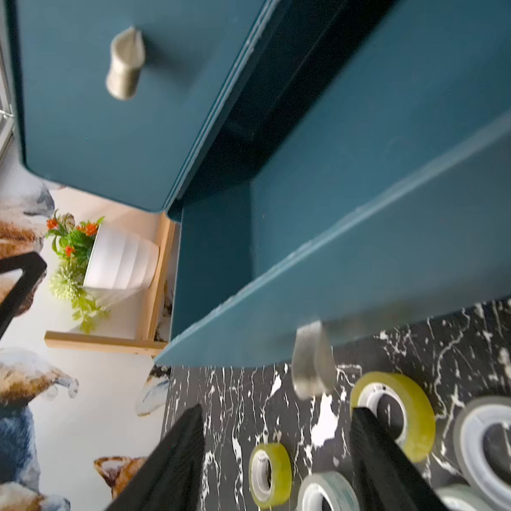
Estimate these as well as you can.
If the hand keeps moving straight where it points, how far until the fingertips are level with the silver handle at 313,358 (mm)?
9

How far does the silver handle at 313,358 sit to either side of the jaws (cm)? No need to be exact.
right by 1

